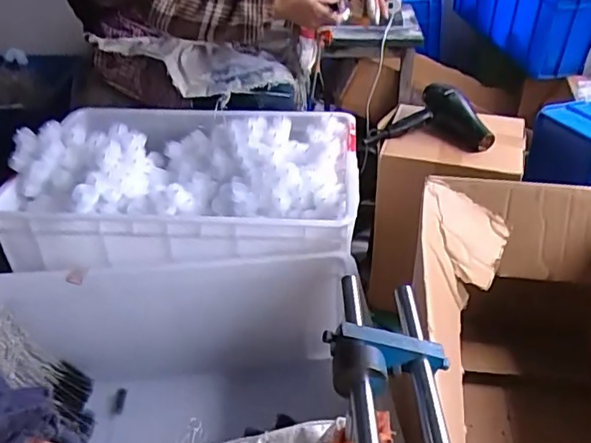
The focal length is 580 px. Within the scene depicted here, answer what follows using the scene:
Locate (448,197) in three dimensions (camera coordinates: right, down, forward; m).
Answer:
(0.235, -0.036, 0.881)

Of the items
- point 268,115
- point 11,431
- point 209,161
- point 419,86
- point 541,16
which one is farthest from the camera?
point 541,16

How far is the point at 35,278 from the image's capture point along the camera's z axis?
962mm

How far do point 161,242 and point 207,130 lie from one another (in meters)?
0.297

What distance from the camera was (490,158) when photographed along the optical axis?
1.225 m

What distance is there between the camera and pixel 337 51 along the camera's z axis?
141.8cm

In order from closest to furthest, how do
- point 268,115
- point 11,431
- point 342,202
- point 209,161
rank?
point 11,431 < point 342,202 < point 209,161 < point 268,115

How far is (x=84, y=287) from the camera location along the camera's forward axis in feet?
3.189

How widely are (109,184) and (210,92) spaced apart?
15.01 inches

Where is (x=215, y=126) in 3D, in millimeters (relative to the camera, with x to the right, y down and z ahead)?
(-155, -183, 1122)

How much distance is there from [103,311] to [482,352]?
0.637 meters

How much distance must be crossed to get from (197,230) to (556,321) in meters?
0.588

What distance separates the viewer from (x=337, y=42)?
1.409 meters

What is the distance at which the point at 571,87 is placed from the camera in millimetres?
1682

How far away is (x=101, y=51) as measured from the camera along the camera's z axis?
4.444 feet

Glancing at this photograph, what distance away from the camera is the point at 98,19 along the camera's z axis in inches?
54.97

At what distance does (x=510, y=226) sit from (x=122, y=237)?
2.031 ft

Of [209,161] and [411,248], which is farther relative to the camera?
[411,248]

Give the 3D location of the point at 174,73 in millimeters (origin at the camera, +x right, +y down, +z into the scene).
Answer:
(-270, -332, 1306)

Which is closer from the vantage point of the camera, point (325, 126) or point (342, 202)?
point (342, 202)

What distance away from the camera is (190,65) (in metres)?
1.312

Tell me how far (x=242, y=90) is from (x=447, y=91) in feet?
1.518

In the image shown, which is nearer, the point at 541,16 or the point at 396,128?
the point at 396,128
